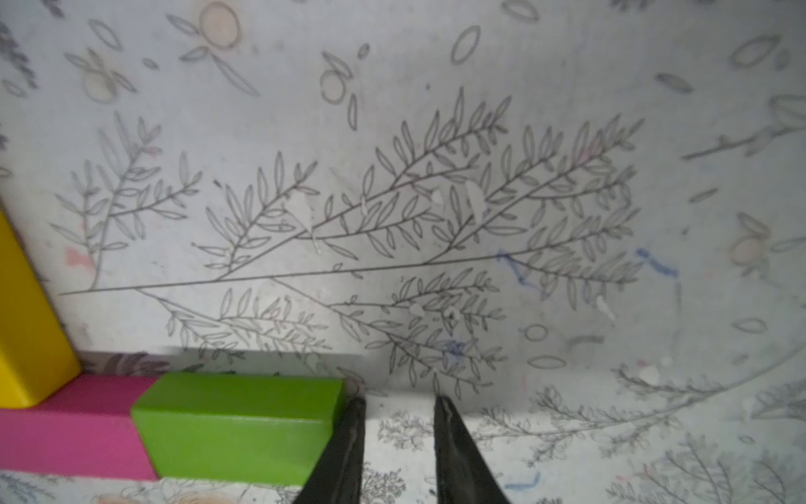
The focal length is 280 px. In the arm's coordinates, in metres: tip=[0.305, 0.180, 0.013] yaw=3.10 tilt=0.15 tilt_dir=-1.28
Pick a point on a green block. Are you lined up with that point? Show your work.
Green block: pixel (231, 427)
Spot straight below the gripper: (401, 408)
Error right in the picture ≈ -0.049 m
Error up in the picture ≈ 0.006 m, after correcting for the viewing angle (in raw pixels, the point is below the landing spot)
Picture right, in the arm's axes = (cos(yaw), sin(yaw)) = (cos(3.10), sin(3.10)) = (-0.999, 0.042)
Picture up, in the arm's axes = (-sin(yaw), cos(yaw)) = (-0.042, -0.999)
Move = error right × picture right + error up × picture up = -0.049 × (-0.999, 0.042) + 0.006 × (-0.042, -0.999) = (0.049, -0.008) m
Goal = tip + move = (0.305, 0.180) + (0.049, -0.008) = (0.354, 0.172) m
Length of the move = √(0.049² + (-0.008)²) = 0.050 m
Lined up (within 0.02 m)? 0.050 ≥ 0.02, so no
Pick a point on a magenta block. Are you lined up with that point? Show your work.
Magenta block: pixel (74, 436)
Spot straight below the gripper: (401, 408)
Error right in the picture ≈ -0.101 m
Error up in the picture ≈ -0.001 m
Picture right, in the arm's axes = (cos(yaw), sin(yaw)) = (cos(3.10), sin(3.10)) = (-0.999, 0.042)
Picture up, in the arm's axes = (-sin(yaw), cos(yaw)) = (-0.042, -0.999)
Move = error right × picture right + error up × picture up = -0.101 × (-0.999, 0.042) + (-0.001) × (-0.042, -0.999) = (0.101, -0.003) m
Goal = tip + move = (0.305, 0.180) + (0.101, -0.003) = (0.406, 0.177) m
Length of the move = √(0.101² + (-0.003)²) = 0.101 m
Lined up (within 0.02 m)? 0.101 ≥ 0.02, so no
